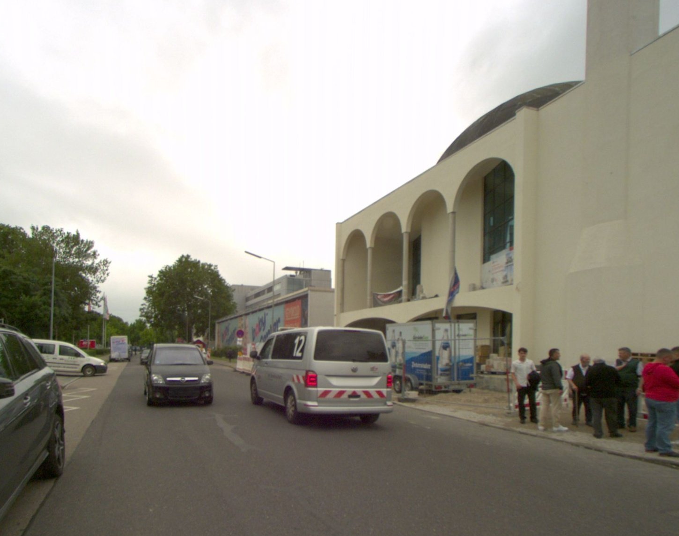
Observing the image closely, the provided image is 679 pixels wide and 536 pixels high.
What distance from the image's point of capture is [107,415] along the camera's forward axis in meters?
9.02

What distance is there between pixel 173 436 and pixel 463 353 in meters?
10.5

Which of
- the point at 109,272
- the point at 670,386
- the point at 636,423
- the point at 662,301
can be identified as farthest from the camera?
the point at 109,272

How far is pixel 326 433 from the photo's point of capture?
7.88 m

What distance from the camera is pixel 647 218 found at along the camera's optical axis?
16.1 metres

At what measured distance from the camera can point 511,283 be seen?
21409mm

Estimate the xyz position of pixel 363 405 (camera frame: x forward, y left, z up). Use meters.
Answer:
(6.99, -0.38, -2.30)

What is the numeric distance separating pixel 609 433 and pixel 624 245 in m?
9.54

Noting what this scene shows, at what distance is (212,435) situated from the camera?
7.12 metres

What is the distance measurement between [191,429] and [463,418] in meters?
7.49

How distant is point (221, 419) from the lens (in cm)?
875

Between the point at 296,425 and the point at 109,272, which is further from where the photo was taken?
the point at 109,272

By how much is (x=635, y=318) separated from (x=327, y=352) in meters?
13.0

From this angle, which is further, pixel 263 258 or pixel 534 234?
pixel 263 258

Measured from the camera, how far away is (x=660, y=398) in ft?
24.5

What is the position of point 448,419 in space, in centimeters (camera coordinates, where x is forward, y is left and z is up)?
(1135, -285, -405)

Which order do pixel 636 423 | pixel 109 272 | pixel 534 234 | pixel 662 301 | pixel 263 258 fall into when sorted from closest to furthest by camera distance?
pixel 636 423
pixel 662 301
pixel 534 234
pixel 263 258
pixel 109 272

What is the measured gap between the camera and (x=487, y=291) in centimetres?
2328

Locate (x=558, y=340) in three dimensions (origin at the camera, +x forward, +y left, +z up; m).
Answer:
(18.09, -8.46, -3.01)

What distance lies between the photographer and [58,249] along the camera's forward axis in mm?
56190

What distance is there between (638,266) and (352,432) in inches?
493

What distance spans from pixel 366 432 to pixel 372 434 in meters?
0.26

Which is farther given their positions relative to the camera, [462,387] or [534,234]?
[534,234]
